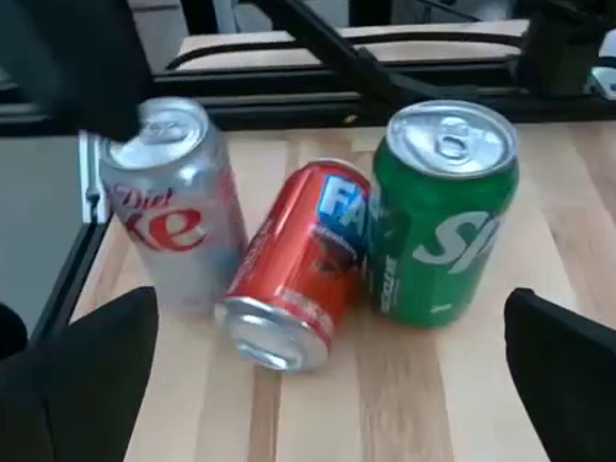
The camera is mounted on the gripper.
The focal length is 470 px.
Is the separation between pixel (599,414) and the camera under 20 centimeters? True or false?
true
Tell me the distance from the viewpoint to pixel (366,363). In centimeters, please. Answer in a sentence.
The distance from the camera to pixel (366,363) is 26.9 centimeters.
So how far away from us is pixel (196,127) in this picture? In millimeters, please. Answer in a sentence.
The range from the camera to pixel (196,127) is 223 millimeters.
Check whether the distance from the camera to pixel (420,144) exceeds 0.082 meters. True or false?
true
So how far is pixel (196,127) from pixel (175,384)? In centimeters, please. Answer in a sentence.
Going straight from pixel (196,127) to pixel (175,384) covers 14.5 centimeters.
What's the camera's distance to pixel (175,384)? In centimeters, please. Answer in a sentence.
The estimated depth of pixel (175,384) from the camera is 26.6 centimeters.
